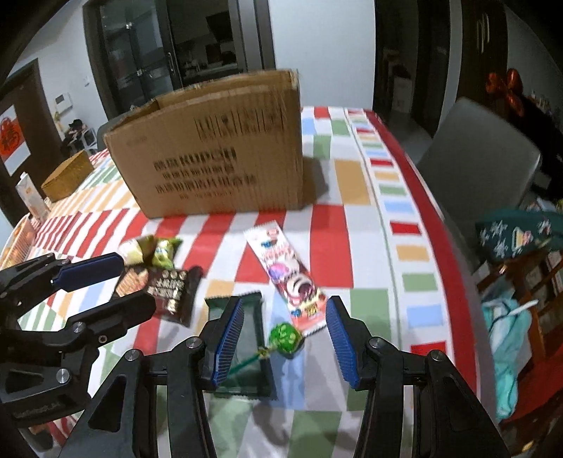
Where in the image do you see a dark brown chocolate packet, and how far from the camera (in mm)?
[168, 289], 189 mm

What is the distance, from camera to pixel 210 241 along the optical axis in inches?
9.67

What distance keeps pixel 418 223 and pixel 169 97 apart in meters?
0.411

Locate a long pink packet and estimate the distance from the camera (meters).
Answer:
(288, 278), 0.194 meters

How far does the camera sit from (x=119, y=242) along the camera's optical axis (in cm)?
26.4

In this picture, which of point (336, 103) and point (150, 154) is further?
point (336, 103)

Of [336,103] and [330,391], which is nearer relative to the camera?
[330,391]

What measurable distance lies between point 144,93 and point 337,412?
209.8 cm

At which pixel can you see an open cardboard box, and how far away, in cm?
(218,148), 19.3 cm

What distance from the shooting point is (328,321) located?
0.382ft

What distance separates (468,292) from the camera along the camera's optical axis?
16.8 cm

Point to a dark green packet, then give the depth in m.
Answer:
(252, 317), 0.175 m

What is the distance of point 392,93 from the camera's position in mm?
2380

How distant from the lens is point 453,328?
150 mm

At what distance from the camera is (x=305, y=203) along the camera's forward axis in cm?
27.1

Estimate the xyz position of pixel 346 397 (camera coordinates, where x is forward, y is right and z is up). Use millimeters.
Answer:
(133, 49, -121)

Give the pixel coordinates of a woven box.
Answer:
(67, 174)

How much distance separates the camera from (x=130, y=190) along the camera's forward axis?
0.235 m

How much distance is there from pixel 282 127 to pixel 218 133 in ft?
0.198

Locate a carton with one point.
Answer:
(29,194)

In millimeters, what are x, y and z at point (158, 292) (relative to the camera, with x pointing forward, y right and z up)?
(188, -127, -50)

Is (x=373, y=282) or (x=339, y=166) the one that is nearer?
(x=373, y=282)

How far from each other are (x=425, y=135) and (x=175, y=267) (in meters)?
2.965
